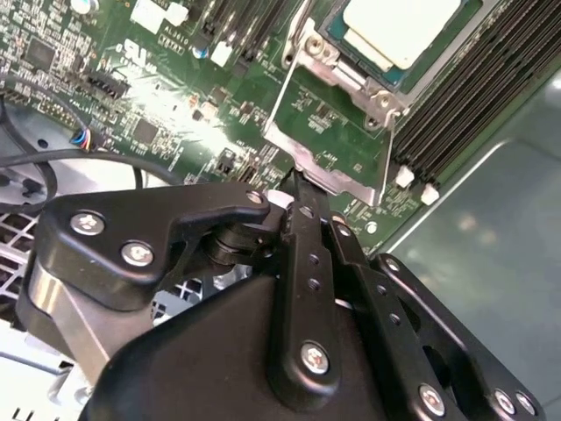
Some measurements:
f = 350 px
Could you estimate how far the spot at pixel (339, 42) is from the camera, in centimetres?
16.5
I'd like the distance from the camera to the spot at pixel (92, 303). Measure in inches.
2.6
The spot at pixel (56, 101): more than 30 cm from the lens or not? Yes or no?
No
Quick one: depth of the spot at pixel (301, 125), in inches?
7.5
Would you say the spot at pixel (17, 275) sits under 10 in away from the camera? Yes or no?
Yes
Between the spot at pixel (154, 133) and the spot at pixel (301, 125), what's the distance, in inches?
3.2
